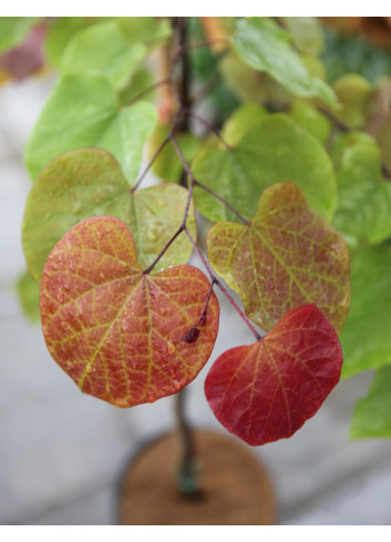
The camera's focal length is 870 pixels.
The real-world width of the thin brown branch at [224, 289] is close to two millimetres.
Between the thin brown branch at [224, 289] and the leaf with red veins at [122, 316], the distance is forty-nine millimetres.
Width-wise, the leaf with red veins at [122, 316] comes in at eighty-eight millimetres.
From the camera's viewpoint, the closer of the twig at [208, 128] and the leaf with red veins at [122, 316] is the leaf with red veins.
